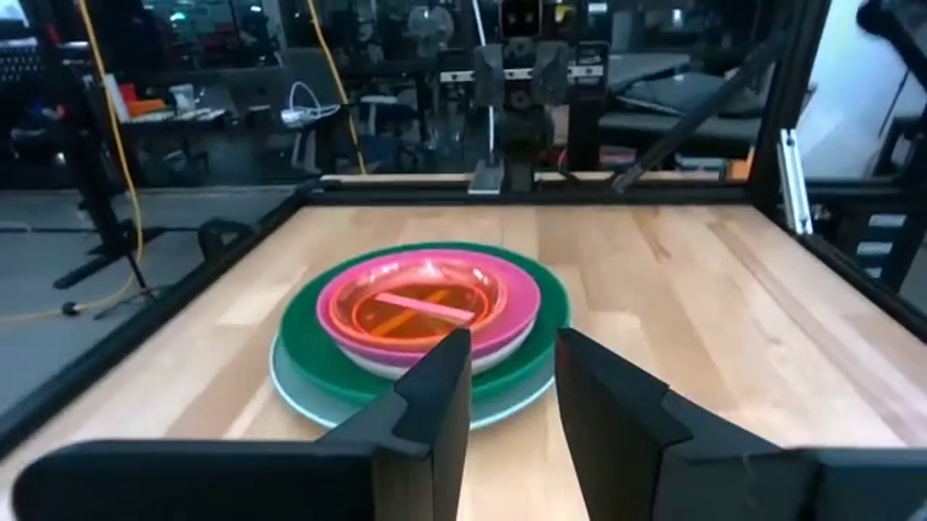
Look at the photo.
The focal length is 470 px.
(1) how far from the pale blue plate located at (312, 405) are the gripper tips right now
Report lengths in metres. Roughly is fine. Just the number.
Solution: 0.27
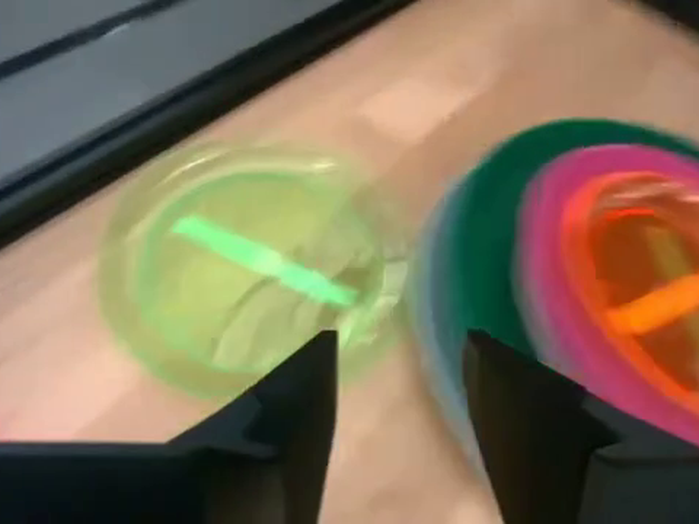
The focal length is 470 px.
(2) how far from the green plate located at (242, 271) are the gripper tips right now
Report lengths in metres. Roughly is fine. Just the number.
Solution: 0.15
